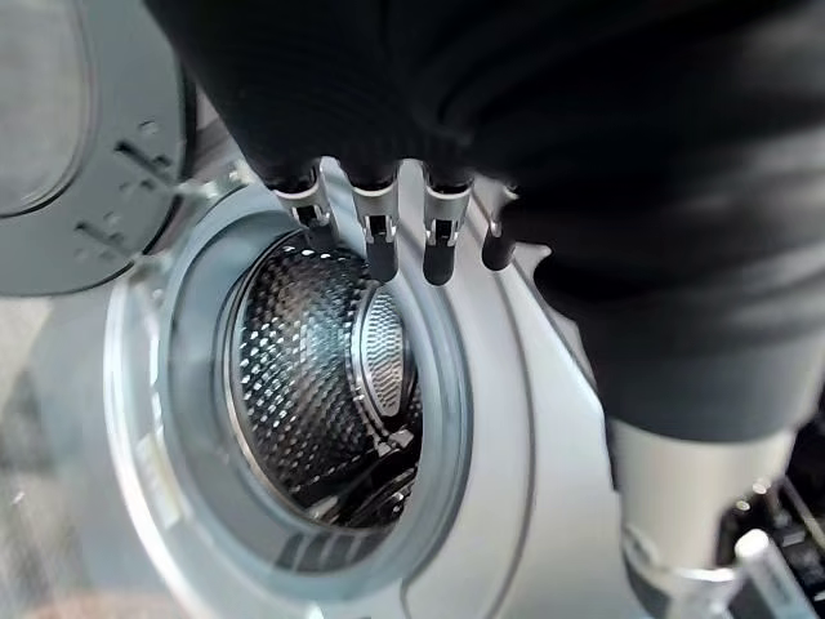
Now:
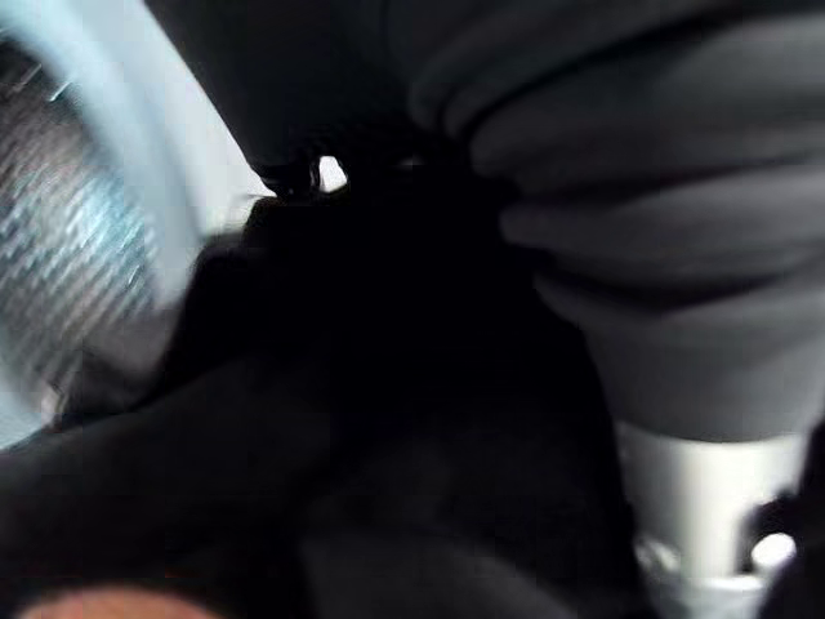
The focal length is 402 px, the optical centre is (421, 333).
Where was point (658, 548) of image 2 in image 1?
on the gripper
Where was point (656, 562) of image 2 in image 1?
on the gripper
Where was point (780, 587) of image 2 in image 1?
on the gripper
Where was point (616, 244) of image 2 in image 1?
on the gripper
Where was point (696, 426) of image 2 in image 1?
on the gripper
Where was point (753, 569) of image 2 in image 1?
on the gripper
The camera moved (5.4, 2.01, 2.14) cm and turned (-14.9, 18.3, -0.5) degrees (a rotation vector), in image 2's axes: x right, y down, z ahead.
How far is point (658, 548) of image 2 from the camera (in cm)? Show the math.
Match in image 1: it moves with the camera, so can't triangulate
Estimated depth ≈ 7.3 cm
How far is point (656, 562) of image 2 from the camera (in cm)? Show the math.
Match in image 1: it moves with the camera, so can't triangulate
Estimated depth ≈ 7.5 cm
